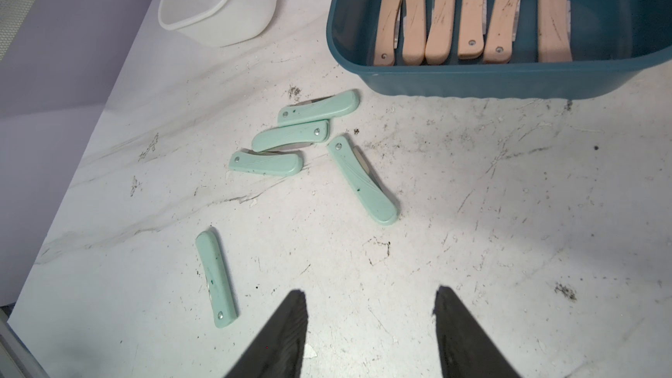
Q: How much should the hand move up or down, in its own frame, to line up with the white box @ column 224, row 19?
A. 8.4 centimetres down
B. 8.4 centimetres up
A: B
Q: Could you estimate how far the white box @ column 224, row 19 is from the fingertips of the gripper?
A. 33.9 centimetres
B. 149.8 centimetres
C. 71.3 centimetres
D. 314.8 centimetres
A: A
